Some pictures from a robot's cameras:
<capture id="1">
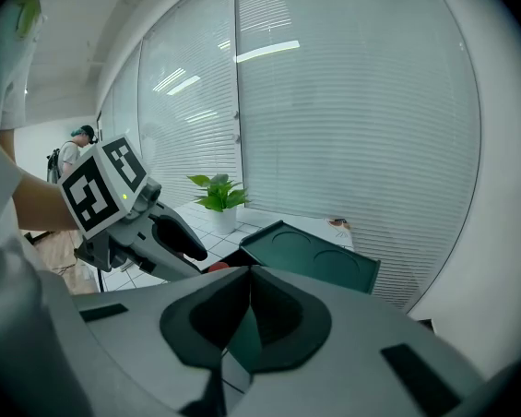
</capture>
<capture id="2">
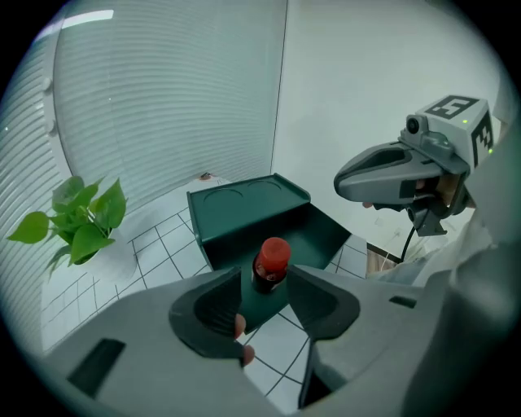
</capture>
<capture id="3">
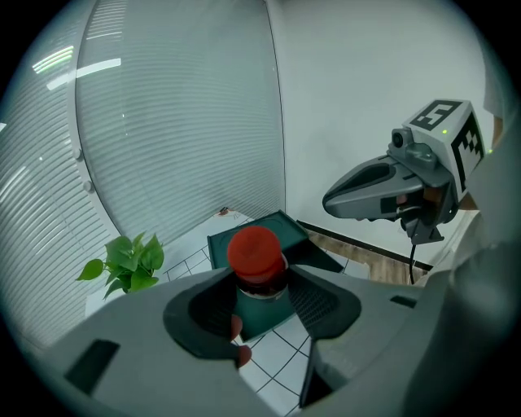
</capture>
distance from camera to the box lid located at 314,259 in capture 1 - 25.5 cm
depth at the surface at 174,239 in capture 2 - 24.0 cm
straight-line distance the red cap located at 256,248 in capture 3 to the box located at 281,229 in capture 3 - 28.8 cm
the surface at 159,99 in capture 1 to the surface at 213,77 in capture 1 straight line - 55.6 cm
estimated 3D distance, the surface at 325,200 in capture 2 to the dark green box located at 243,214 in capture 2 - 95.7 cm
